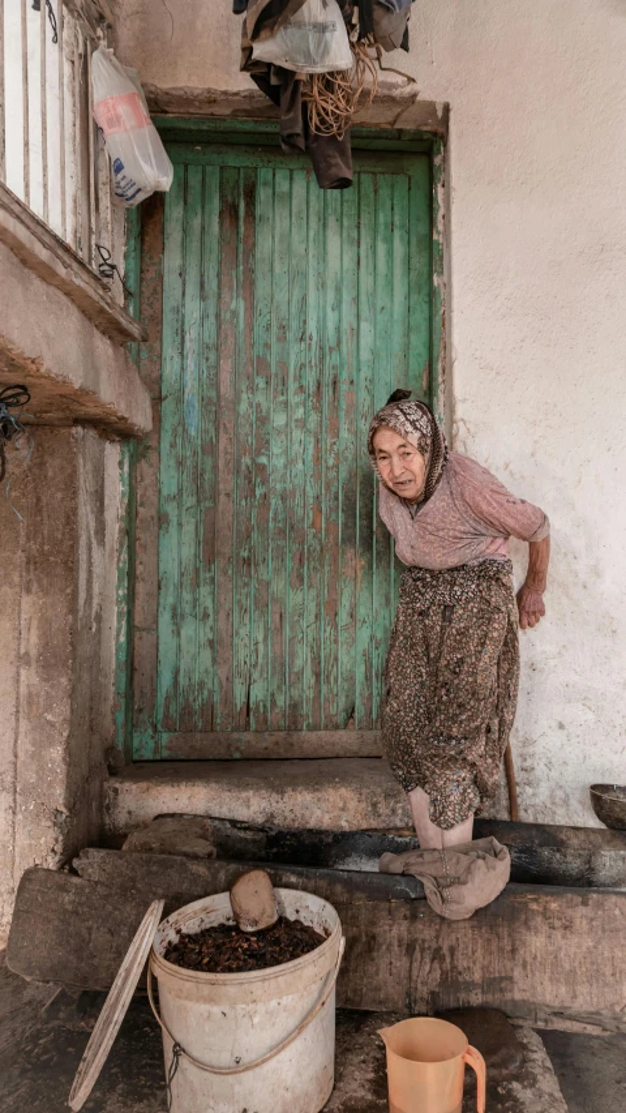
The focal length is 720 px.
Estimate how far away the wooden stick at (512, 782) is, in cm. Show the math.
Edges: (507, 744), (515, 822)
Actual size ≈ 32.3 cm
Apparent size = √((515 - 507)² + (822 - 744)²) = 78 px
Depth = focal length × actual size / apparent size = 720 × 32.3 / 78 = 298.2 cm
